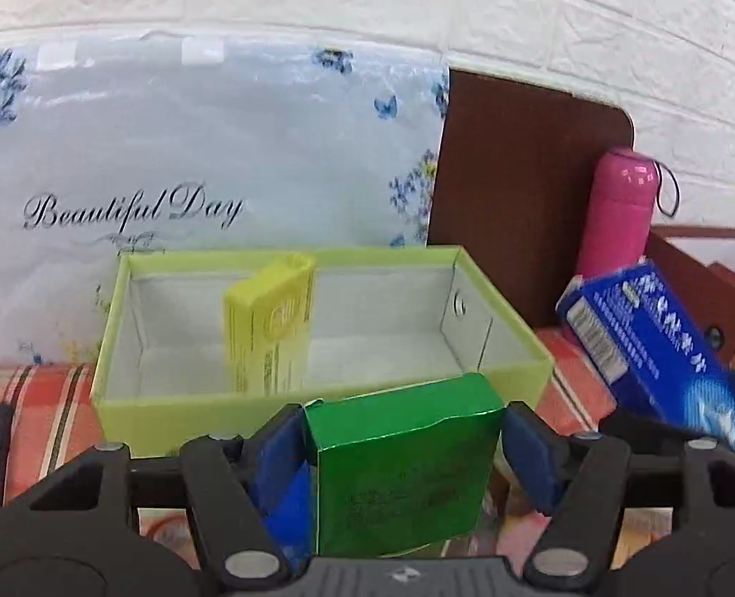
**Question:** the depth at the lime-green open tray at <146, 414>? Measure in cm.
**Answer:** The lime-green open tray at <146, 414> sits about 25.5 cm away.

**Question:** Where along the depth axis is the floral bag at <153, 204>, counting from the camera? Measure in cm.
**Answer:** I'd estimate 36.0 cm.

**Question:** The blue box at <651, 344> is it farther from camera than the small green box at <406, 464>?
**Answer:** Yep.

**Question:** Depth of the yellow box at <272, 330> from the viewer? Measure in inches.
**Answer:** Around 12.4 in.

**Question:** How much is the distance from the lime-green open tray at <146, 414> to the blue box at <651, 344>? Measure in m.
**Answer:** Estimated: 0.245 m.

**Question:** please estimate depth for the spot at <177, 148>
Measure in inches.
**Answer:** Estimated at 13.6 in.

